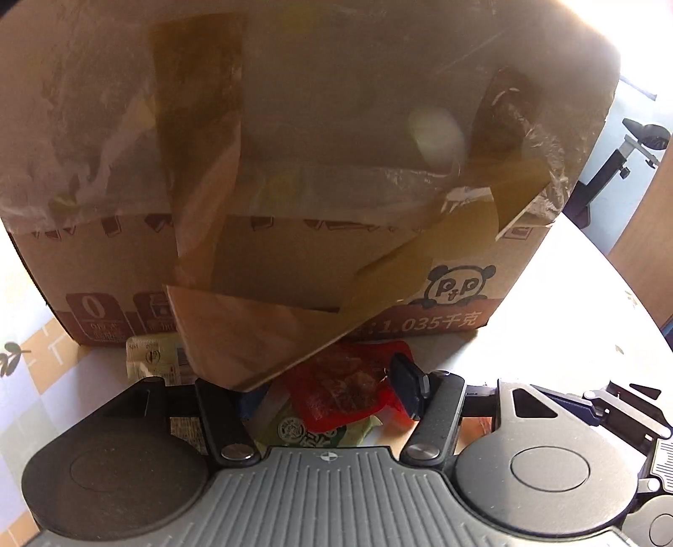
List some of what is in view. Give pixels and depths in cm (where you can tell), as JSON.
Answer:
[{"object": "red packet", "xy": [345, 387], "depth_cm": 14.6}, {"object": "tall cardboard box", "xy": [295, 168], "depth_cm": 9.8}, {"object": "green packet", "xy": [310, 437], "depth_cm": 13.2}, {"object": "exercise machine", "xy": [623, 152]}, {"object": "beige packet", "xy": [152, 357], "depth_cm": 14.3}]

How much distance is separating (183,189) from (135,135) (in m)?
0.03

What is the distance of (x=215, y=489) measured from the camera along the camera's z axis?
0.05m

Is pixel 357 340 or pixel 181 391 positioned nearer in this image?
pixel 181 391

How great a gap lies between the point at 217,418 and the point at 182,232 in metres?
0.07

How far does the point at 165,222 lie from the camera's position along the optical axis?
0.11m

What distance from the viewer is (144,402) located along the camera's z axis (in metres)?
0.08

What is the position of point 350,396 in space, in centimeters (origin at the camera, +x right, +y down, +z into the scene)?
(1.0, 5.3, 14.3)

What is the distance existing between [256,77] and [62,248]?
0.11 metres

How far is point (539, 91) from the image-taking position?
0.275 feet

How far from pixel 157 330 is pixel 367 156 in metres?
0.14

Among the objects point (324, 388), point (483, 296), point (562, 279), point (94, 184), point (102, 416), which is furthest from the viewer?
point (562, 279)

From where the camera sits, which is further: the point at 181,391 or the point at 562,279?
the point at 562,279

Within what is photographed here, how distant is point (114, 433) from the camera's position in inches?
2.27

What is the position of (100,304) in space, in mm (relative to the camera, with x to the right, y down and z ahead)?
(-117, 10, 130)

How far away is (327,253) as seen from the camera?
12.2 centimetres

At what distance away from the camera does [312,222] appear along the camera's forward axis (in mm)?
112

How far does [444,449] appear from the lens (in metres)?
0.06
